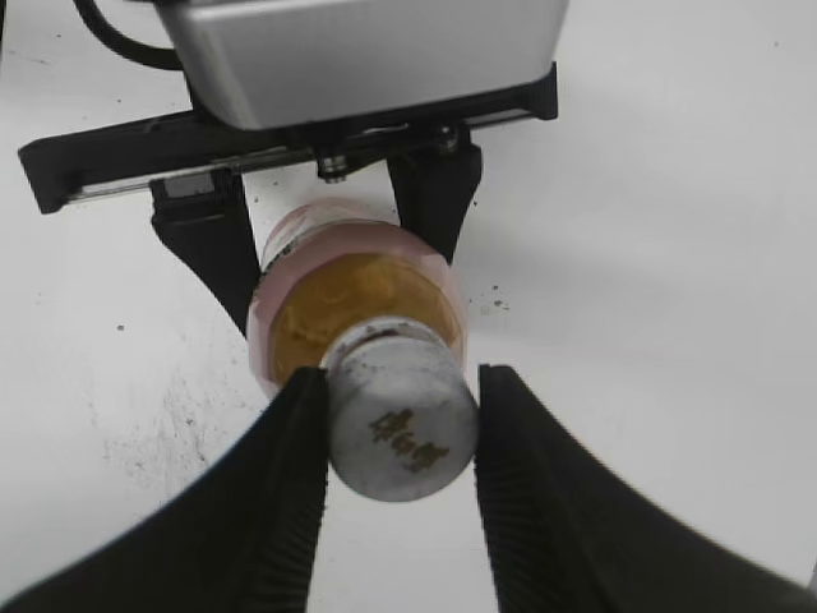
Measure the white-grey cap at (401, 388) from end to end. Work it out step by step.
Physical size ≈ 3.3 cm
Edge pixels: (397, 318), (408, 501)
Size in the image = √((408 - 397)² + (501 - 318)²) = 183 px
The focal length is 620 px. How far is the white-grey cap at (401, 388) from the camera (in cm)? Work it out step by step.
Depth = focal length · physical size / size in the image = 620 · 3.3 / 183 = 11.2 cm
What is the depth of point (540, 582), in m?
0.07
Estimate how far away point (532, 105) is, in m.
0.20
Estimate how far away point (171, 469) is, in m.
0.34
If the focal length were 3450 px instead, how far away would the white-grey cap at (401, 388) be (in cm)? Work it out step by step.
Depth = focal length · physical size / size in the image = 3450 · 3.3 / 183 = 62.2 cm
